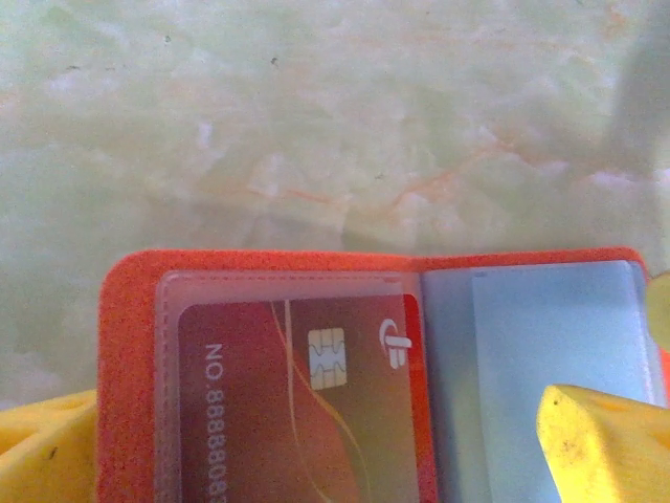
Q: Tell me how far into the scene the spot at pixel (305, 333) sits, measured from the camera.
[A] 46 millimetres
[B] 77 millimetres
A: B
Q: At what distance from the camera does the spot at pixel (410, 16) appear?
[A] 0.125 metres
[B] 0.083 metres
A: A
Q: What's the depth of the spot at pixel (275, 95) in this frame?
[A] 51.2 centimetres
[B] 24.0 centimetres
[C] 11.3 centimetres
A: C
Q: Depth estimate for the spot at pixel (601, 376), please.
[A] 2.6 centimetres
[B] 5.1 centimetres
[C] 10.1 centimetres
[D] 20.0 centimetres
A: C
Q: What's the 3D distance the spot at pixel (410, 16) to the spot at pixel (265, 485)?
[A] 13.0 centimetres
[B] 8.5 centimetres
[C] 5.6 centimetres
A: A
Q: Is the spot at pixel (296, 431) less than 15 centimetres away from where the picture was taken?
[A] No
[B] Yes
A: B
